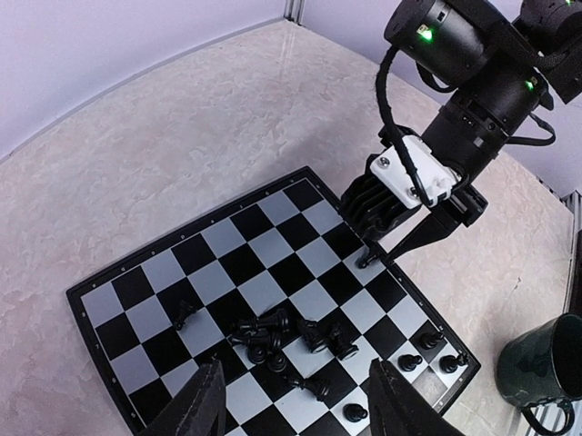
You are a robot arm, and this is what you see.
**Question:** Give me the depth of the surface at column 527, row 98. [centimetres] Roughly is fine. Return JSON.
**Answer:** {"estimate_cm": 18}

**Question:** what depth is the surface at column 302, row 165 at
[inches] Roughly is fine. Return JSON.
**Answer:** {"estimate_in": 15}

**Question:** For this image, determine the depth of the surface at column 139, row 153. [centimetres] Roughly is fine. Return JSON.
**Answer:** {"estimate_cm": 35}

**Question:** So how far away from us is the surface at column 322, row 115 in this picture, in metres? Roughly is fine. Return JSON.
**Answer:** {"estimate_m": 0.43}

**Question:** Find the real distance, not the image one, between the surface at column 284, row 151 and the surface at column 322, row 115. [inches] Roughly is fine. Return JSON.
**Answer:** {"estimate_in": 4}

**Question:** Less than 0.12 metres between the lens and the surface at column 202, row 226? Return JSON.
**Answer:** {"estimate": false}

